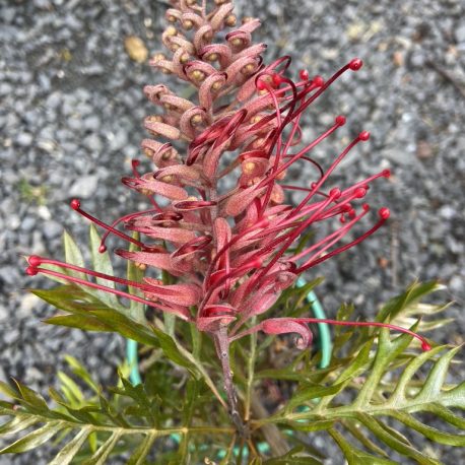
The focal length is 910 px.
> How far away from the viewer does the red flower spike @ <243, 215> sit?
0.329 meters
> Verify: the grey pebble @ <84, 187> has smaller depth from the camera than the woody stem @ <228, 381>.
no
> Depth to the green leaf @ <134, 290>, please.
0.371 meters
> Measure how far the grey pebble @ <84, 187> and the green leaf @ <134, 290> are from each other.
0.241 meters
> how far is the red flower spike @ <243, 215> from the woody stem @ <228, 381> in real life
0.069 meters
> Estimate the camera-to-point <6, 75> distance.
0.621 meters
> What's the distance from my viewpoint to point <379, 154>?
0.623 meters
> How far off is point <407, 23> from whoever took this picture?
0.660 meters
